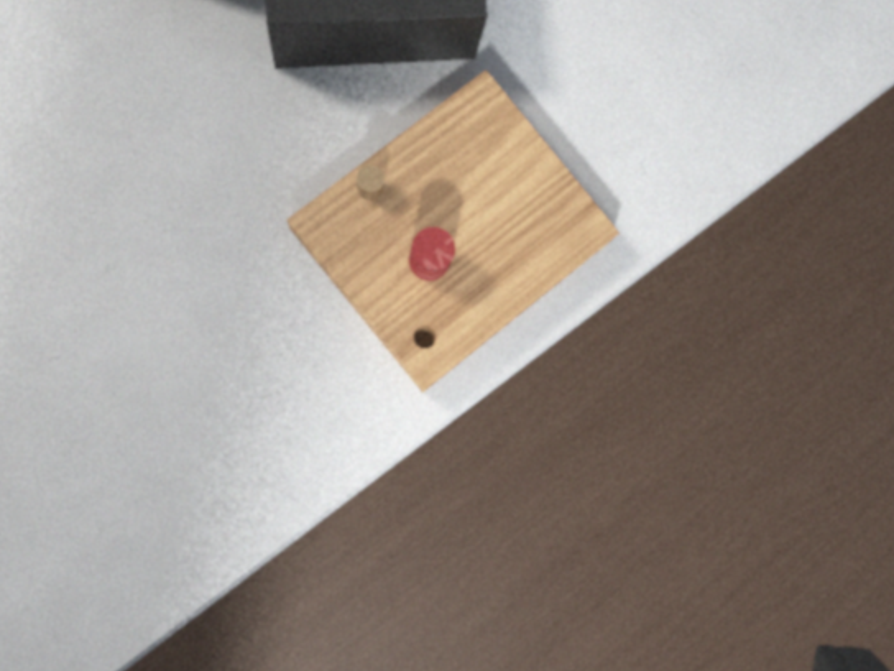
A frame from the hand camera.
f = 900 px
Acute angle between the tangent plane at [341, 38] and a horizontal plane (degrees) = 90°
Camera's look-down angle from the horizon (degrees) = 79°
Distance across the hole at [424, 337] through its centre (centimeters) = 1 centimetre
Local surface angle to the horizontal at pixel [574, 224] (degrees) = 0°
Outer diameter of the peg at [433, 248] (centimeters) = 2 centimetres
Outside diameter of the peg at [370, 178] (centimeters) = 1 centimetre
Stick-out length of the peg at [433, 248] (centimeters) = 2 centimetres
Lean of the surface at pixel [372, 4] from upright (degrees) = 90°
